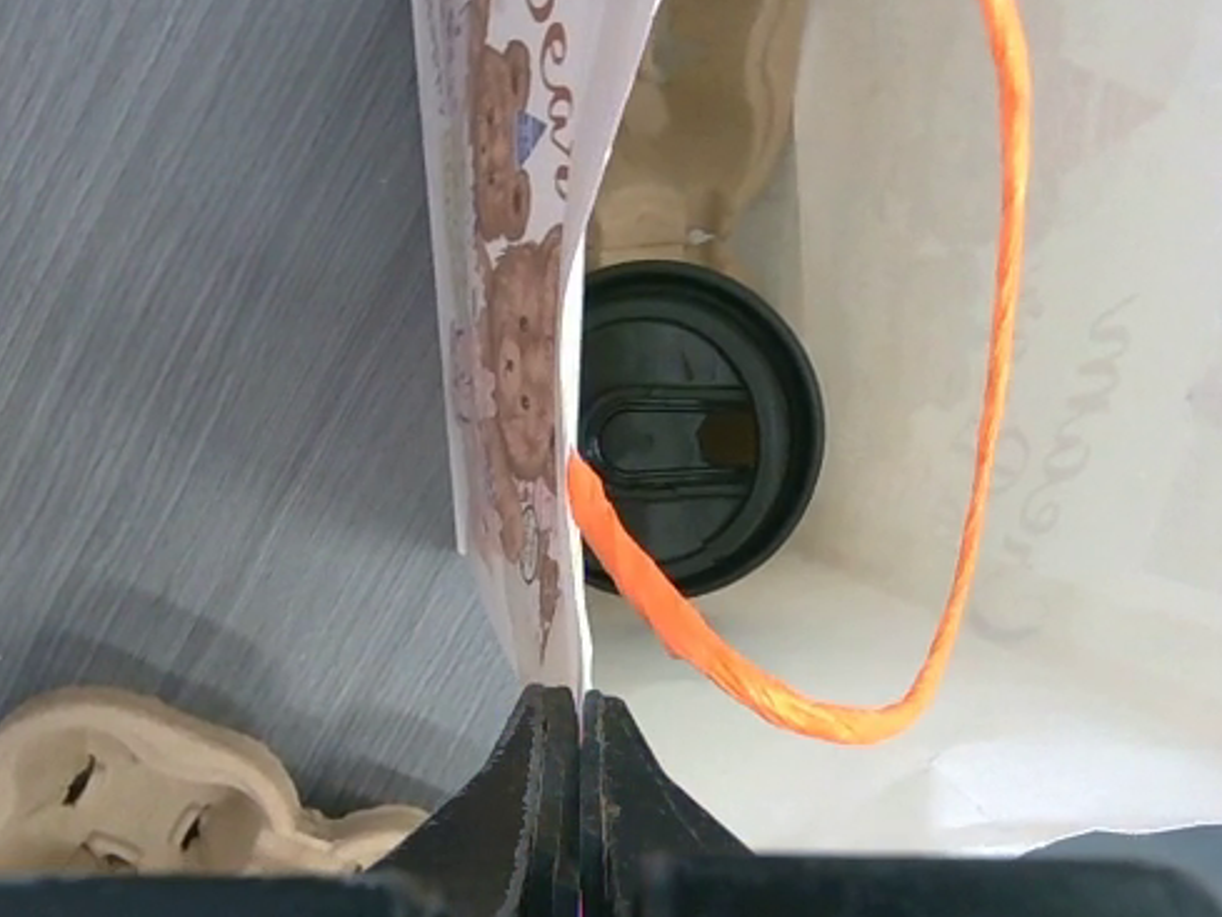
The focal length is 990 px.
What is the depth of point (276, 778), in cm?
33.3
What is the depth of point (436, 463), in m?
0.372
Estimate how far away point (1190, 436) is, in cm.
17.8
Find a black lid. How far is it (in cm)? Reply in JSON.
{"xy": [698, 406], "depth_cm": 24.4}
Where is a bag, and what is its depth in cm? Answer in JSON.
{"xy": [1175, 655], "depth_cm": 18.0}
